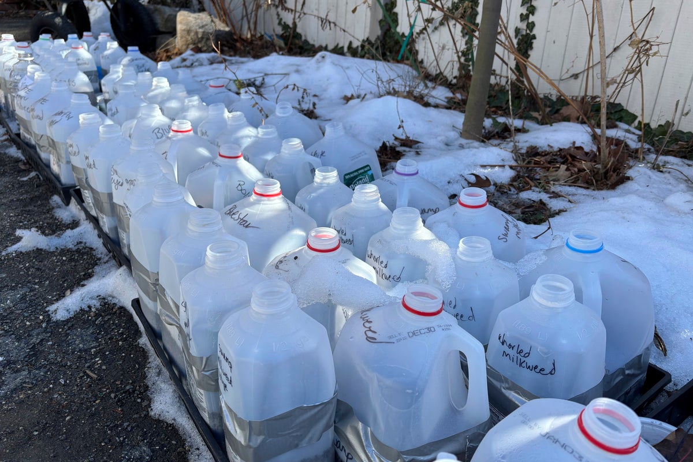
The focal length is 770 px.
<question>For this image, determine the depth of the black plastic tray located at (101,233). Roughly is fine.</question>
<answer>59 inches</answer>
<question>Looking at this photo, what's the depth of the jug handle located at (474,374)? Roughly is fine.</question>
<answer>32 inches</answer>
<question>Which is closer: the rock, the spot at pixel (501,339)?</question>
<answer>the spot at pixel (501,339)</answer>
